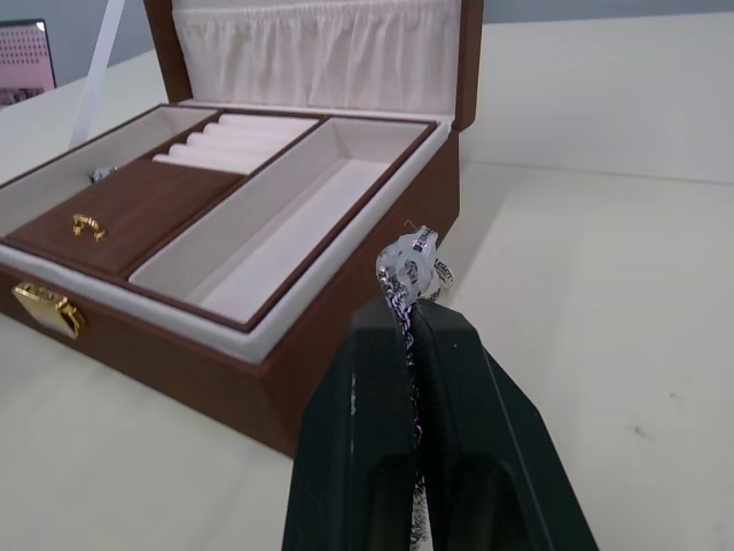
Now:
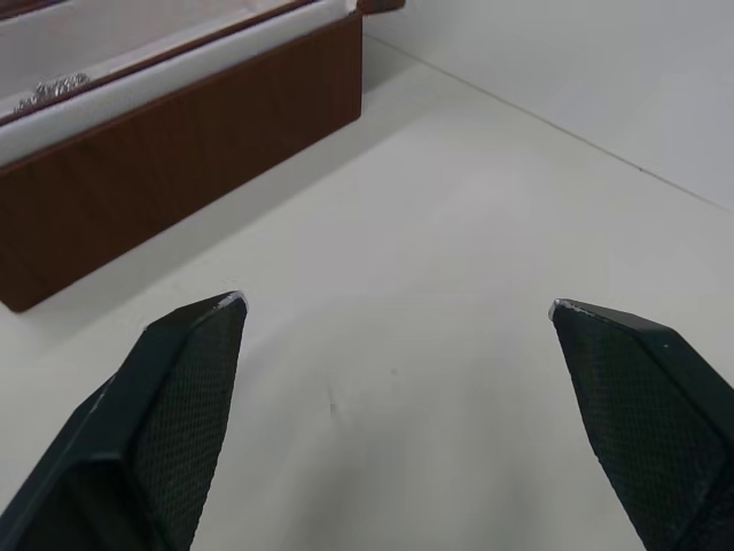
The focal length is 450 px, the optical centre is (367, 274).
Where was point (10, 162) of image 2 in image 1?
[306, 310]
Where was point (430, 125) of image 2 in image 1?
[514, 206]
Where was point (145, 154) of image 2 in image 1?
[368, 281]
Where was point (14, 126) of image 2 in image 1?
[306, 279]
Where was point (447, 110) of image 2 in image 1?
[517, 192]
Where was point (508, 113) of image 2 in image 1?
[562, 180]
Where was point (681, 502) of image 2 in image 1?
on the gripper
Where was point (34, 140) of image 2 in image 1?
[317, 287]
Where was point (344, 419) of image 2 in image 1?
[651, 436]
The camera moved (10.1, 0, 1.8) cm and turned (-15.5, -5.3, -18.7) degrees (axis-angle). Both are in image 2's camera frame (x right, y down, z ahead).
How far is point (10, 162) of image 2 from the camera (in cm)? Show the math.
Same point in image 1: (306, 310)
Lens distortion: small
With the camera's turn undone = (306, 310) rotated by (15.5, 5.3, 18.7) degrees = (358, 174)
Parallax in x = 358 − 10 = 348 px
Pixels from centre = 358 − 367 = -9 px
Depth = (focal length × move right − pixels from centre × move ahead) ÷ parallax = (450 × 10.1 − (-9) × 1.8) ÷ 348 = (4545 − (-16.2)) ÷ 348 = 4561.2 ÷ 348 = 13.1 cm
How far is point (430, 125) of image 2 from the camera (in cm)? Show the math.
Same point in image 1: (514, 206)
Lens distortion: small
With the camera's turn undone = (514, 206) rotated by (15.5, 5.3, 18.7) degrees = (610, 136)
Parallax in x = 610 − 430 = 180 px
Pixels from centre = 610 − 367 = 243 px
Depth = (focal length × move right − pixels from centre × move ahead) ÷ parallax = (450 × 10.1 − 243 × 1.8) ÷ 180 = (4545 − 437.4) ÷ 180 = 4107.6 ÷ 180 = 22.8 cm
